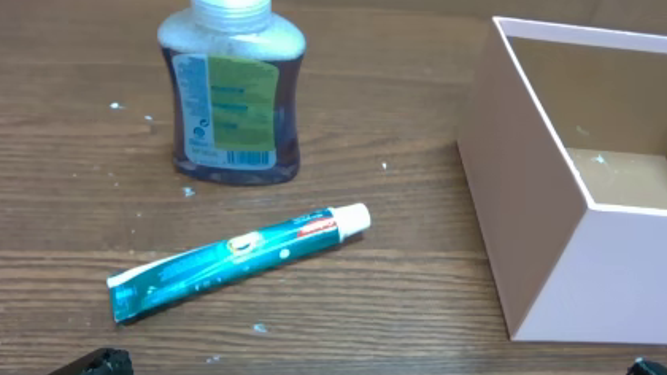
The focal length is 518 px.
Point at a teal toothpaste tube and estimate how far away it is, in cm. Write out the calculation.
Location: (239, 262)
Edges: (112, 301), (367, 209)
Size in the image = √((367 - 112)² + (301 - 209)²) = 271 px
True size ≈ 14.6 cm
Depth = focal length × true size / size in the image = 518 × 14.6 / 271 = 27.9 cm
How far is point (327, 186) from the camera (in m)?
0.354
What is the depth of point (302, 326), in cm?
27.0
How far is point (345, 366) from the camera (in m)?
0.258
